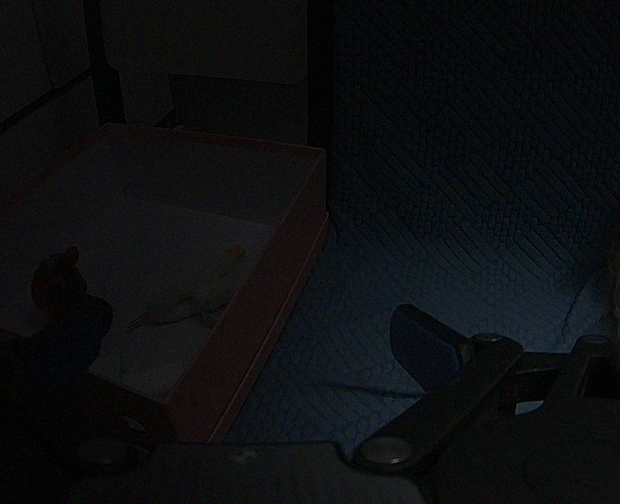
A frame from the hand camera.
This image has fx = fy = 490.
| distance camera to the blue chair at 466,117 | 48.0 cm |
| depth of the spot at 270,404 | 41.3 cm |
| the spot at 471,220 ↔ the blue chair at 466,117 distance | 12.2 cm |
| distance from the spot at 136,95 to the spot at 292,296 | 66.6 cm |
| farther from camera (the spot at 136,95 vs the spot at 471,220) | The spot at 136,95 |
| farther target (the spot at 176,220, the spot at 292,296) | The spot at 176,220 |
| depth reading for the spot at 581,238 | 51.0 cm |
